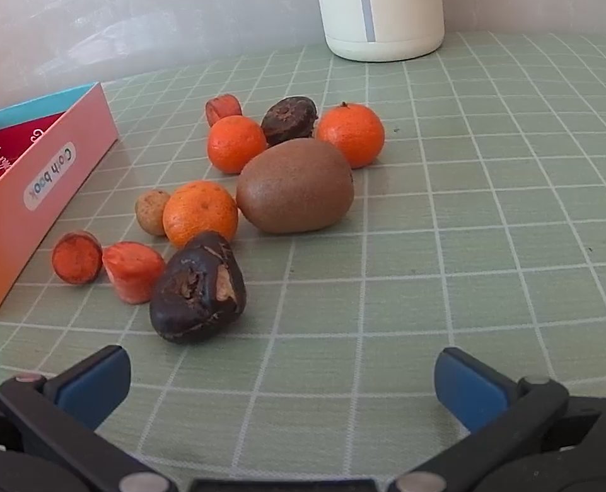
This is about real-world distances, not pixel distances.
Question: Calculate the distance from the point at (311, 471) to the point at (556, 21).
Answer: 22.2 in

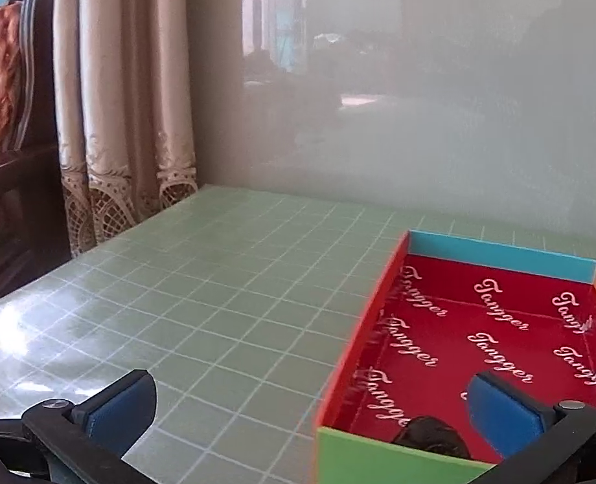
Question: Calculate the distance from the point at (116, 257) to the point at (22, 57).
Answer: 18.8 in

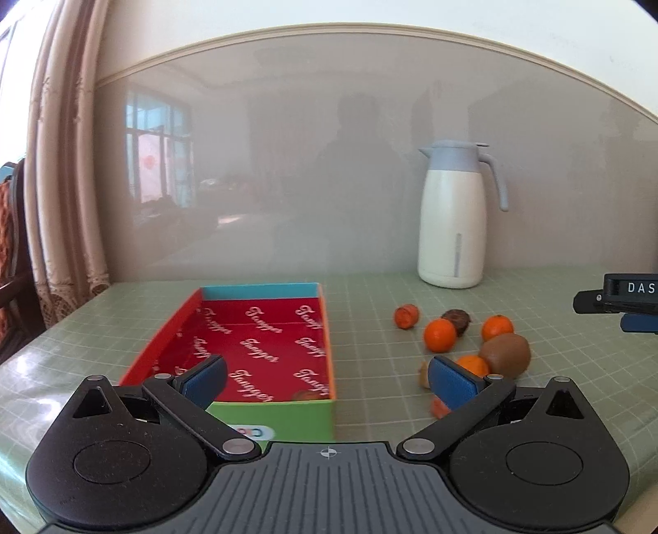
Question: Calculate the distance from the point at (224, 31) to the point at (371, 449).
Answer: 29.7 in

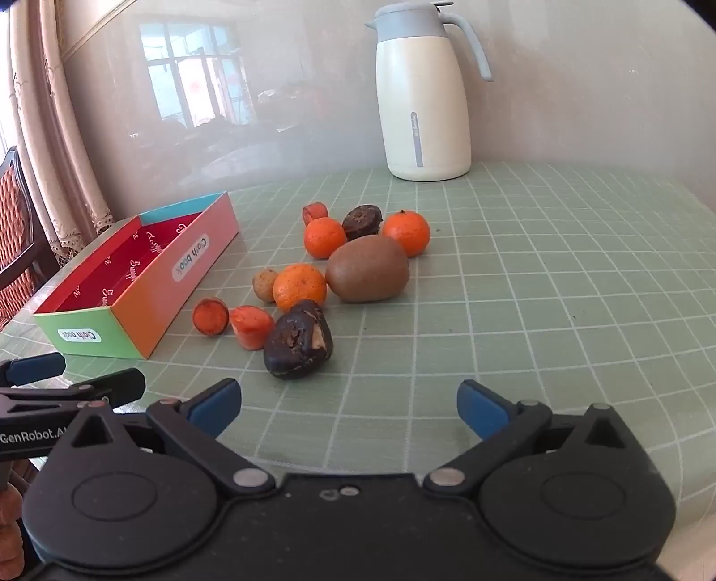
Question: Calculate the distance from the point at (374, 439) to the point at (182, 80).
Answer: 27.5 in

